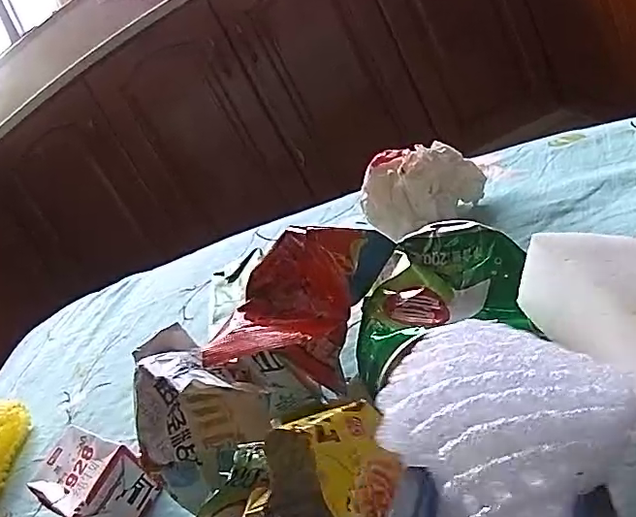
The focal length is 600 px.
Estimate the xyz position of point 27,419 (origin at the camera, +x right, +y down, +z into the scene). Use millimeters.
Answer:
(-250, 120, 445)

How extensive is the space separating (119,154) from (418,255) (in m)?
1.340

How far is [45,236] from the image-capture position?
148.9 centimetres

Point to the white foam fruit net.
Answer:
[515,442]

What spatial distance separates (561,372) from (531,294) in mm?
68

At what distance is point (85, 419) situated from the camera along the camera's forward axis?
0.394 meters

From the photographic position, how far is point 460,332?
5.37 inches

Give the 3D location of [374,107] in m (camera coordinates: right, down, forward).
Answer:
(0.127, -0.373, 1.448)

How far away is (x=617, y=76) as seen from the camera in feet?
3.664

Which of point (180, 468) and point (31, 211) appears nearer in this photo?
point (180, 468)

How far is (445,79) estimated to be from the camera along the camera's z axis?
1.429 meters

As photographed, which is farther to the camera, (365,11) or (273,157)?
(273,157)

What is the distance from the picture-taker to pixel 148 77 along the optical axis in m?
1.371

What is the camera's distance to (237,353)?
213mm

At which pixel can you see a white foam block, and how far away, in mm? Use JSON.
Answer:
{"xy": [631, 305], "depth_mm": 144}

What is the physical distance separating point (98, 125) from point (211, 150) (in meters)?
0.304

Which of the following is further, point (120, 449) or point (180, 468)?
point (120, 449)

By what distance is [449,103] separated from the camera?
1454mm

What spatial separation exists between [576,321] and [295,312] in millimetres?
108
